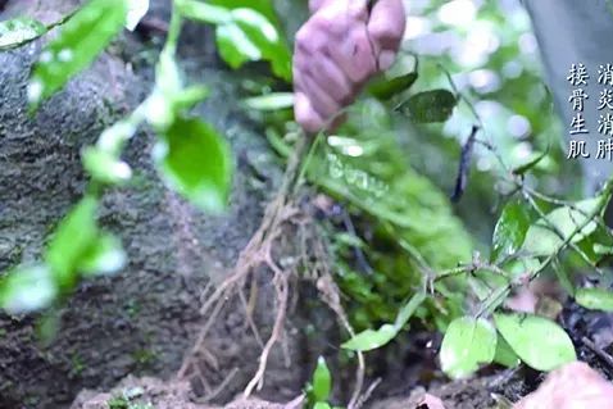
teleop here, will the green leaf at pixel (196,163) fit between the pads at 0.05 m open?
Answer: Yep.
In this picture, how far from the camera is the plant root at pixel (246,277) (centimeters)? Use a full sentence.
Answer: The plant root at pixel (246,277) lies at roughly 105.9 cm from the camera.
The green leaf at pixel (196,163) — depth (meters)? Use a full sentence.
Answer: The green leaf at pixel (196,163) sits 0.648 m from the camera.
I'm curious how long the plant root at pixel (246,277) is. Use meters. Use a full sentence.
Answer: At its longest, the plant root at pixel (246,277) measures roughly 0.233 m.
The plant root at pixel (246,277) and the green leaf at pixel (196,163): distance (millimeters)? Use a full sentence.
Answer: The direct distance between the plant root at pixel (246,277) and the green leaf at pixel (196,163) works out to 419 mm.
